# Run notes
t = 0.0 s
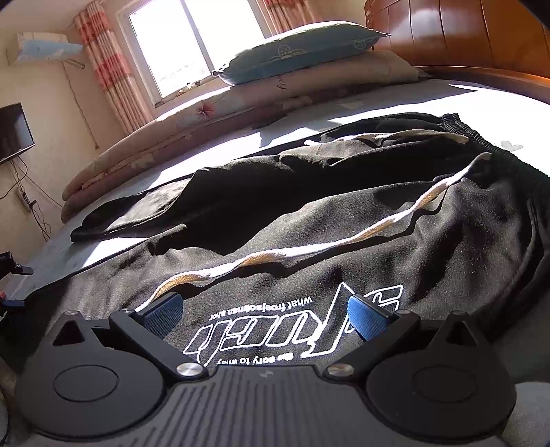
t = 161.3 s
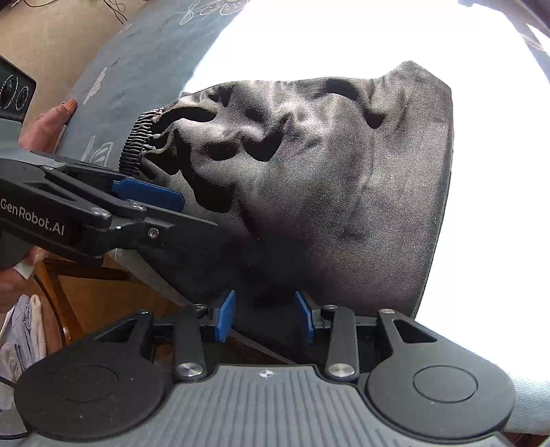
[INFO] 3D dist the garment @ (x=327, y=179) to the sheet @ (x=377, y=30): 9.7 inches
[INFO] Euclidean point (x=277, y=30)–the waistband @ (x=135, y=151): 10.3 inches
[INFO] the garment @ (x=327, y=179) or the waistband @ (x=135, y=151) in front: The garment
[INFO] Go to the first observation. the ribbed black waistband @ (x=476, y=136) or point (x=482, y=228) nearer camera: Point (x=482, y=228)
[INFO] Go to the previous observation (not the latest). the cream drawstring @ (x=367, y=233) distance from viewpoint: 7.2 inches
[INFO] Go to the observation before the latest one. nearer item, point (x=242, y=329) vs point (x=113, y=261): Point (x=242, y=329)
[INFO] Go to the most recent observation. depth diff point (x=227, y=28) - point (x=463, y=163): 6.1 inches
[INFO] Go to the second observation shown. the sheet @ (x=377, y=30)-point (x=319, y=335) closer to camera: Point (x=319, y=335)
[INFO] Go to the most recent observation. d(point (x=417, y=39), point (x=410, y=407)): 14.5 inches
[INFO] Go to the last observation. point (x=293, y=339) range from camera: 7.3 inches
